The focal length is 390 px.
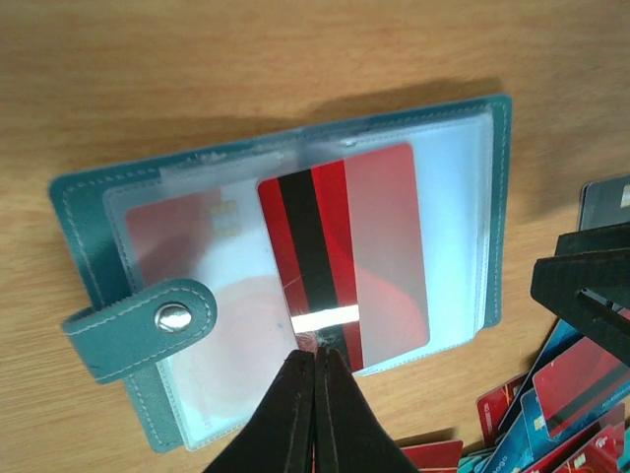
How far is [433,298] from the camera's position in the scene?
0.15 meters

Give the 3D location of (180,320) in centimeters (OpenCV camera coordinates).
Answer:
(-3.8, 2.5, 11.1)

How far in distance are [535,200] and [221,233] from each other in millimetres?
139

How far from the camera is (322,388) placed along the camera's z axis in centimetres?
7.6

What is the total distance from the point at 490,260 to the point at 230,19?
0.14m

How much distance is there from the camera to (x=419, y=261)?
147mm

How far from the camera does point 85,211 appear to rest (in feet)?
0.37

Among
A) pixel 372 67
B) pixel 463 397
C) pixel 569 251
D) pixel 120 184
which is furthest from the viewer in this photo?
pixel 463 397

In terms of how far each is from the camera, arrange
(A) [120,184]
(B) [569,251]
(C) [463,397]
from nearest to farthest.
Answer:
(A) [120,184] < (B) [569,251] < (C) [463,397]

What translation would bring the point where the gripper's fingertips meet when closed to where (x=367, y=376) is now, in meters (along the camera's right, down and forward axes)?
(0.025, 0.032, 0.082)

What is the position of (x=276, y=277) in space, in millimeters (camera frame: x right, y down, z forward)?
(-12, 15, 130)

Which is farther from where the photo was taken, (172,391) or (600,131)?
(600,131)

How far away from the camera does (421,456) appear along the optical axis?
0.657 feet

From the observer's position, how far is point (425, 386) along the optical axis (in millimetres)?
190

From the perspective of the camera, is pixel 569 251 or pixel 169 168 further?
pixel 569 251

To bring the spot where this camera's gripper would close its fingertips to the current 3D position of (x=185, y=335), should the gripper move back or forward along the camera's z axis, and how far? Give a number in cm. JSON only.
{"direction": "forward", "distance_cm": 1.8}

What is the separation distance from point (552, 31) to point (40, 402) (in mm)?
234

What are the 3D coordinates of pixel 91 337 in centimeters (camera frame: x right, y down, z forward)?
(-6.1, 2.9, 10.5)

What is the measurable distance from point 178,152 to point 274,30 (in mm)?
48

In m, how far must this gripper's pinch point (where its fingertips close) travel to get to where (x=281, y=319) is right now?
0.04

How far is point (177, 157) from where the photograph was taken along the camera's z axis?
11.9 centimetres

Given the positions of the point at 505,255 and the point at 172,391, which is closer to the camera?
the point at 172,391

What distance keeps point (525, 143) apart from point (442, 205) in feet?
0.17

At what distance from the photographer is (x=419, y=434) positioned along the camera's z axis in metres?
0.20

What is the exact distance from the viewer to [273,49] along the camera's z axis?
4.75 inches

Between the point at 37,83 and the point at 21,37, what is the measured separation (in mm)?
11

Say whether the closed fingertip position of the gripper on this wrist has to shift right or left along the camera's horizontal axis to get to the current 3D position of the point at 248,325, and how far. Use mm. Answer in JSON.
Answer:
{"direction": "left", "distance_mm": 22}
